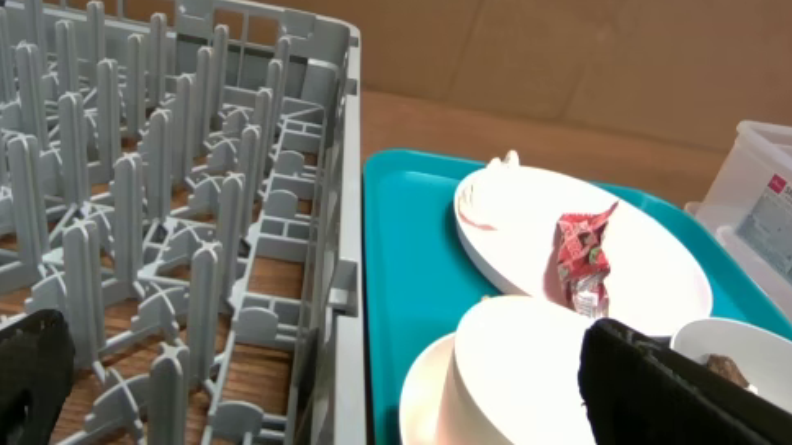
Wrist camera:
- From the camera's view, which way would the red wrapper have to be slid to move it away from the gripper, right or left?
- right
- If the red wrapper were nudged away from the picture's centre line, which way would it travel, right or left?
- right
